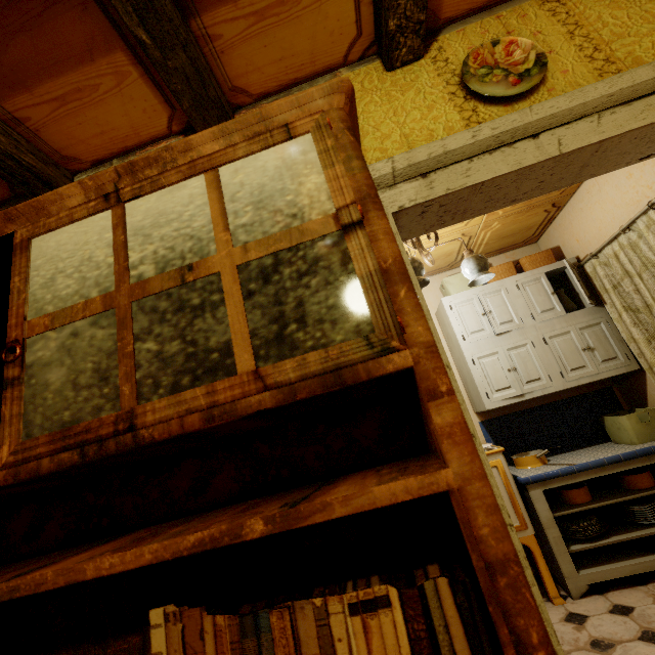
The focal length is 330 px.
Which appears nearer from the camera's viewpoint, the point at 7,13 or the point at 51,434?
the point at 51,434

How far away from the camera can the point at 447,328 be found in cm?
335

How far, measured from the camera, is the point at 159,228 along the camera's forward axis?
78cm

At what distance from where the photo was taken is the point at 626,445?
2.67 m

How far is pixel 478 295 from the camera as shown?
3.15 metres

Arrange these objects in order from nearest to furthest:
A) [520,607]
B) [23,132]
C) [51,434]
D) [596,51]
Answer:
[520,607], [51,434], [596,51], [23,132]

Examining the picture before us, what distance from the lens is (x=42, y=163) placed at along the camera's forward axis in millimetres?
1424

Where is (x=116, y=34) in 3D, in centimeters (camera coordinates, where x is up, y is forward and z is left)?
(102, 114, 74)

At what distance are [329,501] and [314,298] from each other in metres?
0.36

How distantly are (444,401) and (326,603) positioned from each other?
0.48 m

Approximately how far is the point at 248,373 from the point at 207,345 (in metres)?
0.11

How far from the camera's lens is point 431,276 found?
12.6 ft

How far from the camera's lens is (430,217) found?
1238mm

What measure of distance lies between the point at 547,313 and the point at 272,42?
300 cm

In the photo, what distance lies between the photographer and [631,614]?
2029 millimetres

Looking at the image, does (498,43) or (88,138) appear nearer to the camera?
(498,43)

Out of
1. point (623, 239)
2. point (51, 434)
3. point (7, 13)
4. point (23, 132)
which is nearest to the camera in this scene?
point (51, 434)

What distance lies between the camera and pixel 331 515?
53cm

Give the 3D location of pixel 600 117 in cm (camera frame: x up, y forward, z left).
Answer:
(70, 110, -91)

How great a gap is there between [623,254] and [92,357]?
335cm

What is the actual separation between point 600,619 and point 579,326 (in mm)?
2105

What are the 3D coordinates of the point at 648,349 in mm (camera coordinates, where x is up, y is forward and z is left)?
(-171, 2541, -2489)

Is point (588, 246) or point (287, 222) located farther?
point (588, 246)
